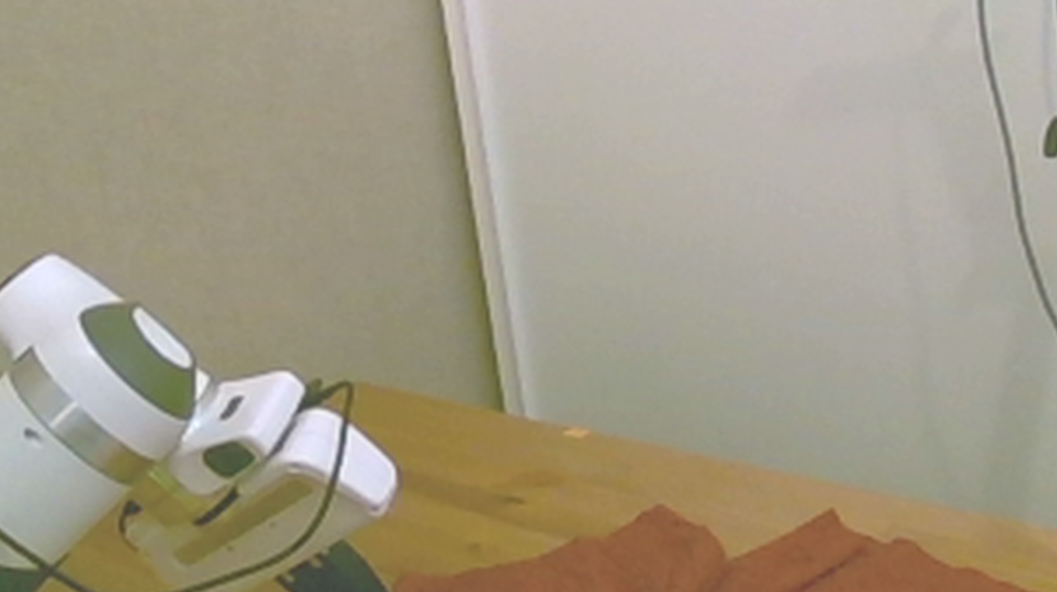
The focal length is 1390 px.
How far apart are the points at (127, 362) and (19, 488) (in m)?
0.085
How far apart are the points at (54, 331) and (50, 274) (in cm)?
6.8
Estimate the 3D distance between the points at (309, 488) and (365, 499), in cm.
3.7
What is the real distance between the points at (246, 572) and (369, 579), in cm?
8.0
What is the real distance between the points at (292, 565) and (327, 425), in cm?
11.9
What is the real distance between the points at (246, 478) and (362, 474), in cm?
7.1
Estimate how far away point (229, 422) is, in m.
0.845
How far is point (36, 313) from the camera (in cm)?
78.7
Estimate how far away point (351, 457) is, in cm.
85.0
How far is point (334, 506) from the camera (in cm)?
85.8
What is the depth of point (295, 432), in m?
0.846
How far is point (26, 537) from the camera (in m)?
0.737
